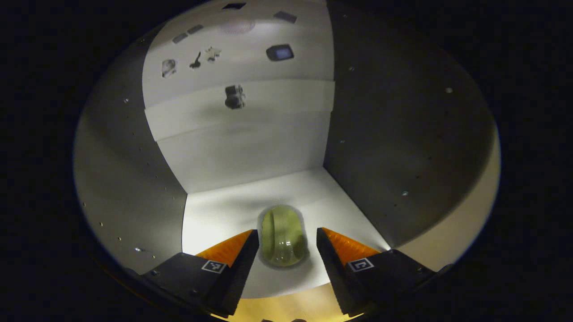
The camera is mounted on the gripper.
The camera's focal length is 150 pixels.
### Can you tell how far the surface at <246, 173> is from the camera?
about 30.1 cm

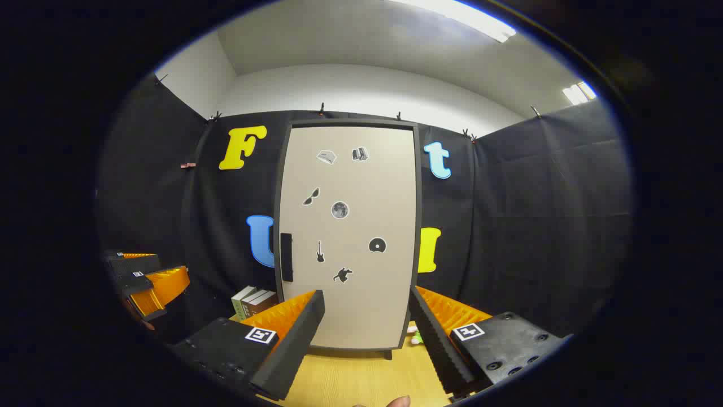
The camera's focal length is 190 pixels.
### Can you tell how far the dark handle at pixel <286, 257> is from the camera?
about 41.2 cm

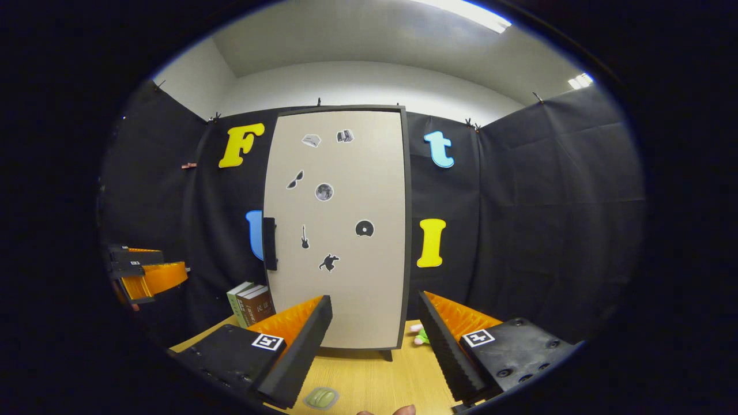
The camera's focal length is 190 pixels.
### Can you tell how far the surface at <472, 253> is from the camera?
about 91.8 cm

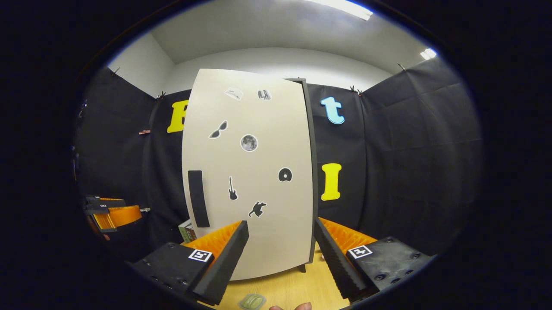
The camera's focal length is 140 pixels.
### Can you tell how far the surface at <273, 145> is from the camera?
about 35.1 cm

